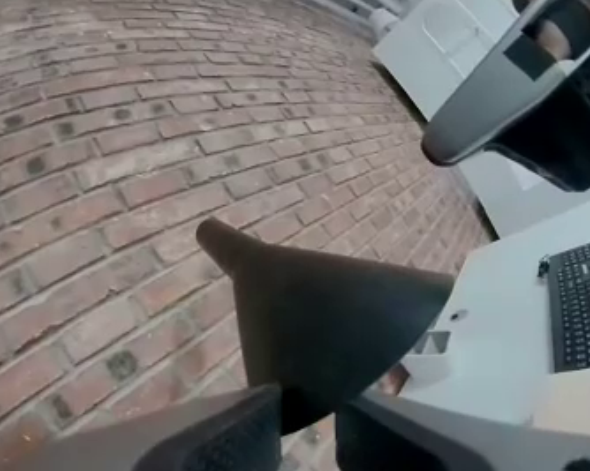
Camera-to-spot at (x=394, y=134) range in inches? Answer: approximately 44.8 in
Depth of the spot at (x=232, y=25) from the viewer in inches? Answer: approximately 31.8 in
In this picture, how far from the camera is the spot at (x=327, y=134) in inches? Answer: approximately 32.0 in
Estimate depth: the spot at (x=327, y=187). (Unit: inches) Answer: approximately 27.5 in
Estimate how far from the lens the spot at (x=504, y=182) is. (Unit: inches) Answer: approximately 48.7 in
